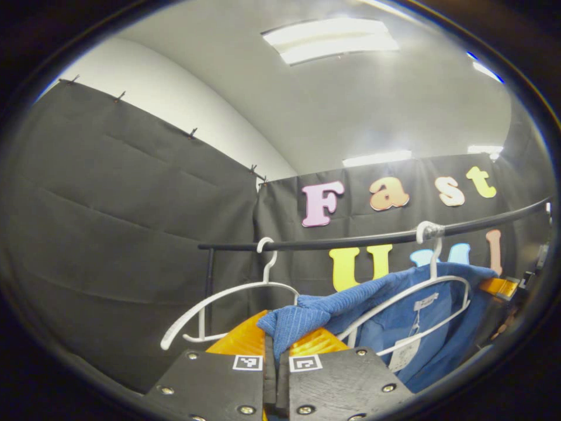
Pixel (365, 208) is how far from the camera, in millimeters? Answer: 1030
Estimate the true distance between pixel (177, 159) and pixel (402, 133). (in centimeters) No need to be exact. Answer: 248
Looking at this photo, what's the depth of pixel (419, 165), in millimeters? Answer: 960
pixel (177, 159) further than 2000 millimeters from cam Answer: No.
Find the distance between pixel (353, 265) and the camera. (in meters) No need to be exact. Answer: 0.86
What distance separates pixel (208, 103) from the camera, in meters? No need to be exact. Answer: 1.56
